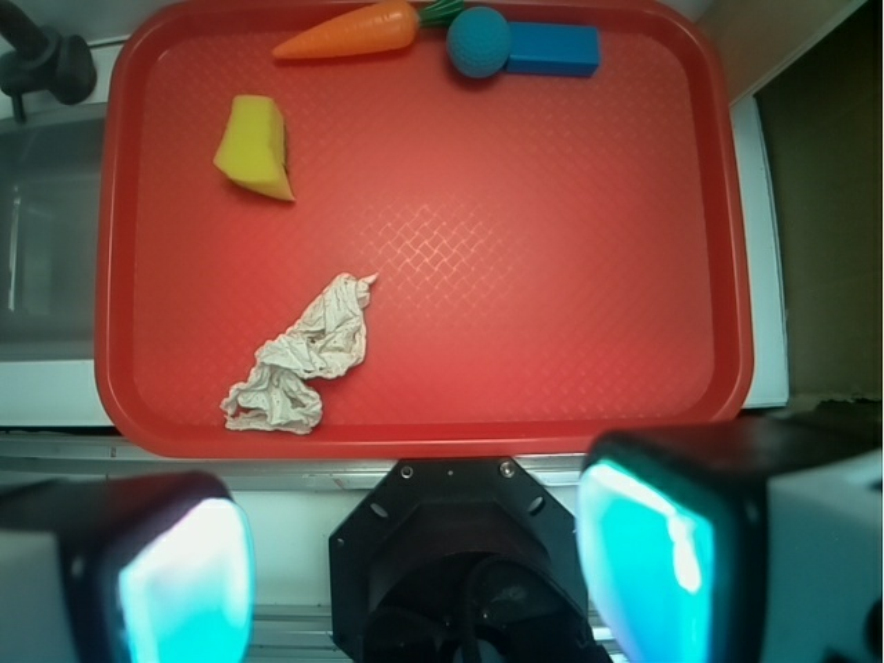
Looking at the sponge at pixel (250, 155), how wide is it, in centimeters? Reply in plain English.
Answer: The sponge at pixel (250, 155) measures 4.0 cm across.
How long would the sponge at pixel (250, 155) be if I held it up to a ruler, in centimeters? Reply in plain English.
Answer: Based on the photo, the length of the sponge at pixel (250, 155) is estimated at 5.8 cm.
From the camera, how far is the sponge at pixel (250, 155), in centimeters? Reply in plain English.
Answer: The photo places the sponge at pixel (250, 155) at a depth of 25.9 cm.
